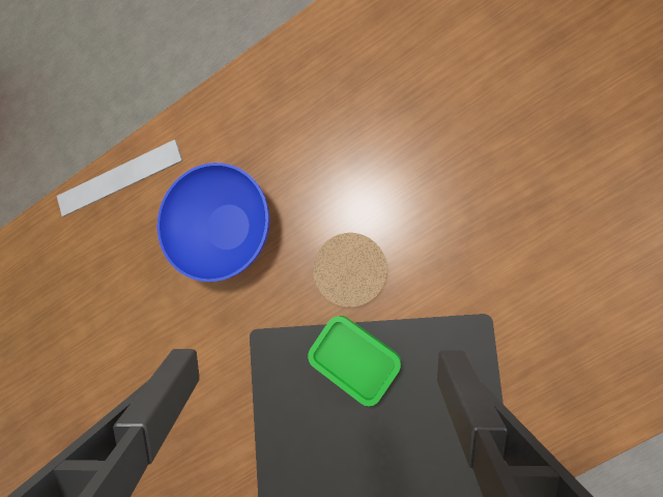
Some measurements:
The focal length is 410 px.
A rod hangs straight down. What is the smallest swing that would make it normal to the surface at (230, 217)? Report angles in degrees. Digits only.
0
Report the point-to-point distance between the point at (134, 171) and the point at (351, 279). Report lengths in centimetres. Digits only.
32.2
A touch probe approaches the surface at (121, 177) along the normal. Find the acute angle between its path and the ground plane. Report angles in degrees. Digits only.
90
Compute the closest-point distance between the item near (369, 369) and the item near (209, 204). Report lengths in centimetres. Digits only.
10.7
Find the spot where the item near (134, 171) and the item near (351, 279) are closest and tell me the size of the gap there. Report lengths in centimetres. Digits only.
21.8
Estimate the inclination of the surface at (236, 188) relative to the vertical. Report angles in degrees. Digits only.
52
